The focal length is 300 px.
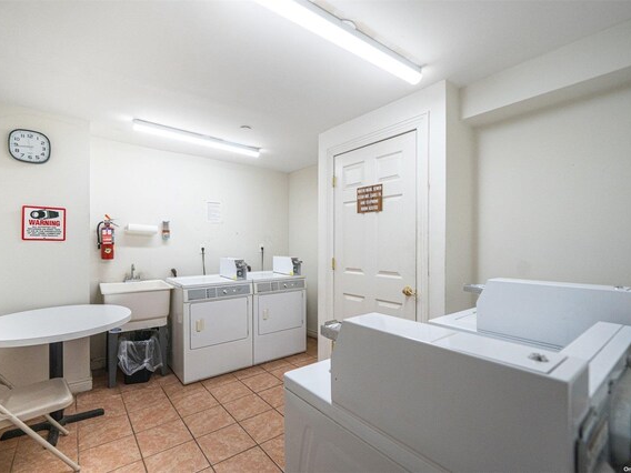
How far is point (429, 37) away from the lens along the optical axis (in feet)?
5.78

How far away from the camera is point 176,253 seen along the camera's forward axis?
12.3 feet

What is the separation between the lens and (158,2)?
145cm

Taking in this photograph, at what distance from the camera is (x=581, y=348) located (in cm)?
84

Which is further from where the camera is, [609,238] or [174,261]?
[174,261]

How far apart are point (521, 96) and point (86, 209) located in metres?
3.72

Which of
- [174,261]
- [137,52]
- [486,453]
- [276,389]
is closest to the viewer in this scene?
[486,453]

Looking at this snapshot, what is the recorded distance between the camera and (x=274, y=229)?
4.80 meters

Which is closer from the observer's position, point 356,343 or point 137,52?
point 356,343

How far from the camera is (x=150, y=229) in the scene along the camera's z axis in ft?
11.3

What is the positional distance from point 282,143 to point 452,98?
6.30 feet

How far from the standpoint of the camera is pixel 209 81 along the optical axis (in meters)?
2.16

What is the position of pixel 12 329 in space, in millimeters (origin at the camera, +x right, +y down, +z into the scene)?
(-2055, 629, 1947)

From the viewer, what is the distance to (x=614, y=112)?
6.20ft

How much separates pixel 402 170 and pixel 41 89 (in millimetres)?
2902

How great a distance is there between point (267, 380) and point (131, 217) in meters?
2.43

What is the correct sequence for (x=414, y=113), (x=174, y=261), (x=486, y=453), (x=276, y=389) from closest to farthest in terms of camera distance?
(x=486, y=453) → (x=414, y=113) → (x=276, y=389) → (x=174, y=261)

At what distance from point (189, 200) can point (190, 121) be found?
1.31 metres

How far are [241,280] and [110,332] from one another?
1306mm

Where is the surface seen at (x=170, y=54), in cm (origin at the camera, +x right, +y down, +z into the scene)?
(-92, -115, 185)

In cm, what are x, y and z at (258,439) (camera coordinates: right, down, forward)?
(-41, 144, 209)

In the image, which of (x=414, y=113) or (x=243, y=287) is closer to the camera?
(x=414, y=113)

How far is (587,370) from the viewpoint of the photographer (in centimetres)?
59
